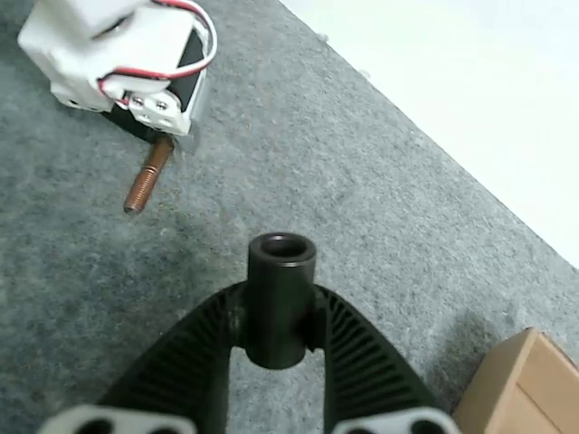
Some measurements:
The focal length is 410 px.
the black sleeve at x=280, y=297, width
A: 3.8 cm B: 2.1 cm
B
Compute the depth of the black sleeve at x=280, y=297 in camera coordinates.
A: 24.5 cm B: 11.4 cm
B
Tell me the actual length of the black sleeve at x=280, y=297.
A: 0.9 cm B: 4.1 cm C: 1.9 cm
B
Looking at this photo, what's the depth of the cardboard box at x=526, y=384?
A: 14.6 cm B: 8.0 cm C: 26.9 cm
C
